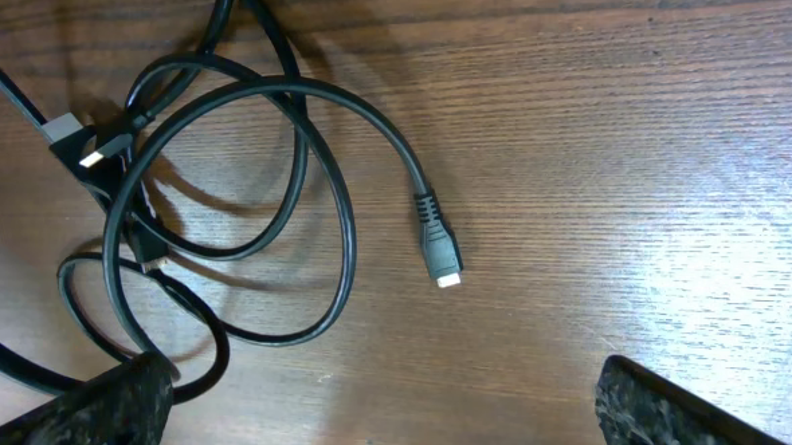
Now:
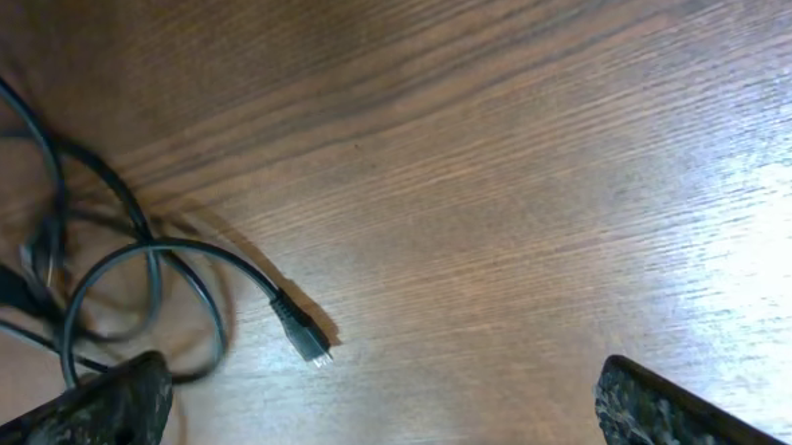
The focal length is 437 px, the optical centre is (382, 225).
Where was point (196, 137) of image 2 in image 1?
out of view
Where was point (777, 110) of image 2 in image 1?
out of view
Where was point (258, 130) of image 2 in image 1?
out of view
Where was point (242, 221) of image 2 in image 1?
[430, 84]
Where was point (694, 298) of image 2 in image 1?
out of view
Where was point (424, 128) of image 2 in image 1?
[761, 16]
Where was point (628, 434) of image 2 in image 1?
on the gripper
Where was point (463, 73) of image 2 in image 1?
out of view
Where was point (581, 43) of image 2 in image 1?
out of view
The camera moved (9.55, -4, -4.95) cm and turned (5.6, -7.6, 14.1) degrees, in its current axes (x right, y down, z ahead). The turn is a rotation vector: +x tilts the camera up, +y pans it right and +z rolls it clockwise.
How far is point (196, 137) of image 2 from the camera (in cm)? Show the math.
Match in image 1: out of view, so can't triangulate
Estimated depth: about 19.5 cm
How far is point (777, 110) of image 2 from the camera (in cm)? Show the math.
Match in image 1: out of view, so can't triangulate
Estimated depth: about 14.1 cm
